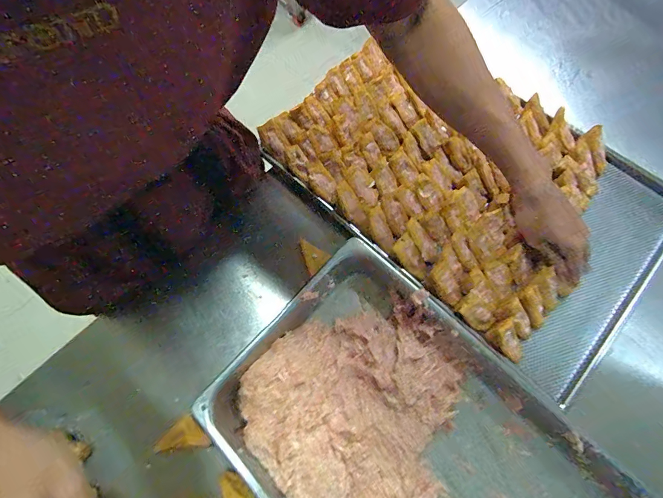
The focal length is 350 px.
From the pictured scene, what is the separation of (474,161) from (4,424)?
664mm

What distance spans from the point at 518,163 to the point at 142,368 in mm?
610

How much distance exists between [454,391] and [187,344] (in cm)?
41.4

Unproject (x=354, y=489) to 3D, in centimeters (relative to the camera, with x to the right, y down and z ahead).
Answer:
(2.9, 30.0, 45.8)

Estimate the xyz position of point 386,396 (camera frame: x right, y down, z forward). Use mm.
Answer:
(75, 199, 488)

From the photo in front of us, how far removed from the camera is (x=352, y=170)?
22.76 inches

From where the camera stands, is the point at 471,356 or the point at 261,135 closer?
the point at 471,356

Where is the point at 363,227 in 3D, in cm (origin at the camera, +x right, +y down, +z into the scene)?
(5.1, -3.7, 56.1)

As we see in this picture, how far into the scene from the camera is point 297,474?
1.493 feet

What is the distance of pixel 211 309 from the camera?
581 millimetres

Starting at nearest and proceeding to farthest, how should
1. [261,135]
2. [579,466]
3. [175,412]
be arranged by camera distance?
1. [579,466]
2. [175,412]
3. [261,135]

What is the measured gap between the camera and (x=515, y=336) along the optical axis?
503 millimetres

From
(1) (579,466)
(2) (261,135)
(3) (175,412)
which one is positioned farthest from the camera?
(2) (261,135)

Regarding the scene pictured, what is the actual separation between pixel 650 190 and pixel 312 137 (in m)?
0.577

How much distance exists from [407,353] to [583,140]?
484mm

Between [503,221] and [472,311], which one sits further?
[503,221]

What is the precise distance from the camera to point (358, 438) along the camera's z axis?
1.545 ft

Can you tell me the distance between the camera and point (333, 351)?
1.710 ft

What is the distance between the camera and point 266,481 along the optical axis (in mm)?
459

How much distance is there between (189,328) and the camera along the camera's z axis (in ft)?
1.891

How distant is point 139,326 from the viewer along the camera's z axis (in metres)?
0.567

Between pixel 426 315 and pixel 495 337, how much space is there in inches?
4.17

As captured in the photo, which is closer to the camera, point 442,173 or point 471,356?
point 471,356
